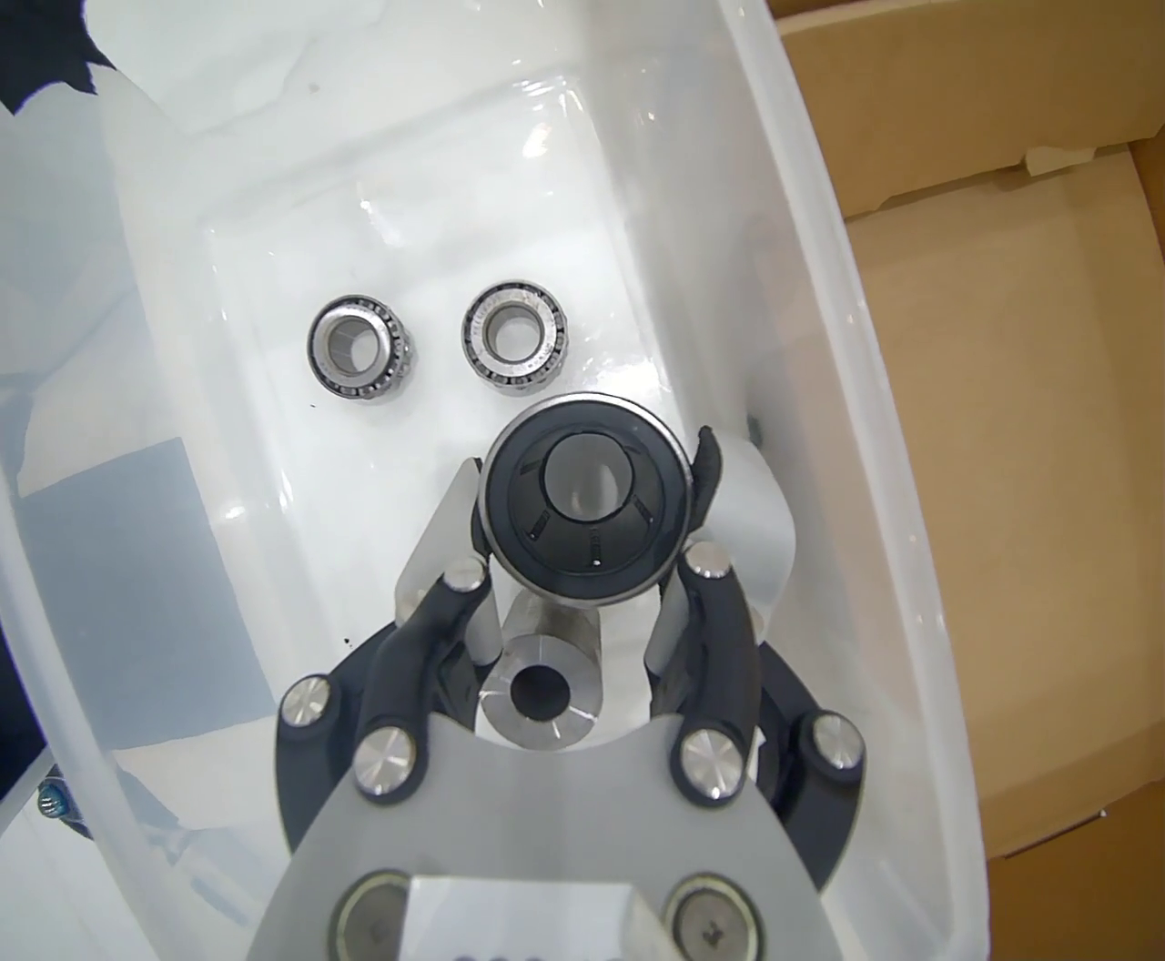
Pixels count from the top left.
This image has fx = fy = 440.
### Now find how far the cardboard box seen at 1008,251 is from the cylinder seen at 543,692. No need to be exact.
Estimated: 23 cm.

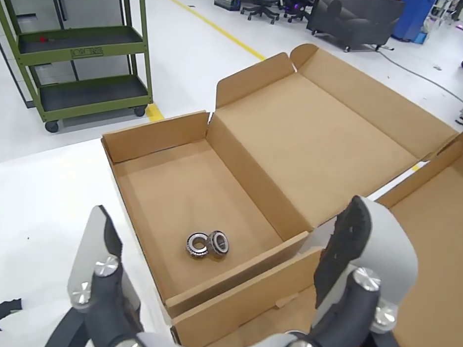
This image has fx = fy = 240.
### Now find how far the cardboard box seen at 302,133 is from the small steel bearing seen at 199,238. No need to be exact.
Estimated: 25 cm.

